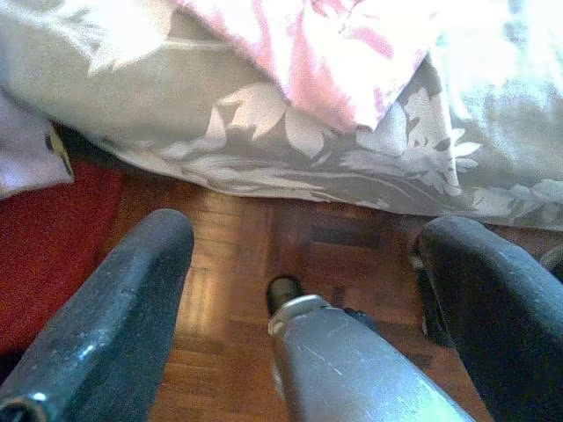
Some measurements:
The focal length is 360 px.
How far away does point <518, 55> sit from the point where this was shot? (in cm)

Around 20.3 cm.

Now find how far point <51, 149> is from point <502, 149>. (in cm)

Around 34.2 cm.

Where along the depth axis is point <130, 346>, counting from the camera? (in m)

Around 0.061 m.

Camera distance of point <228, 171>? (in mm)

Around 308 mm.

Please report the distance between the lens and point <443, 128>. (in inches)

Around 8.7 in.

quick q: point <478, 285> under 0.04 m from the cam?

No.

